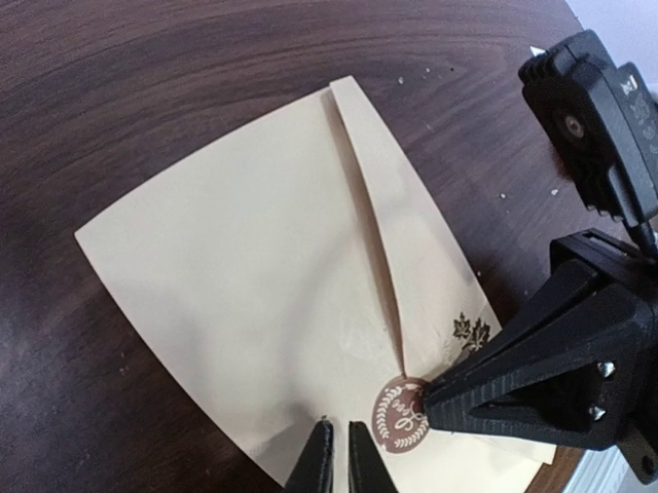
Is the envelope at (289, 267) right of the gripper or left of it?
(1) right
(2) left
2
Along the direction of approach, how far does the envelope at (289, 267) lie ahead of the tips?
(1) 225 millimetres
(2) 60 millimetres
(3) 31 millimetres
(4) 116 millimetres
3
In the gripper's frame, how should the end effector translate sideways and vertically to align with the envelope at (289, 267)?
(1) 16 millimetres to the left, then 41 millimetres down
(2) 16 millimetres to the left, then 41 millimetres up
2
